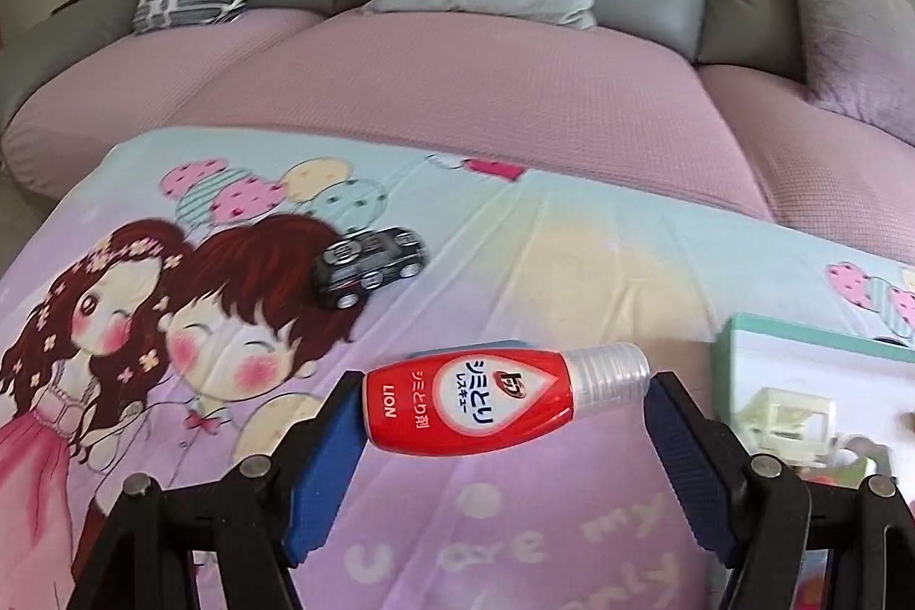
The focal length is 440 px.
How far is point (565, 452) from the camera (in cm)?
20.5
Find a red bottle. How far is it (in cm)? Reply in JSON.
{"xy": [462, 402], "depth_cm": 10.3}
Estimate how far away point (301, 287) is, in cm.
25.2
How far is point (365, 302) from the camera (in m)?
0.253
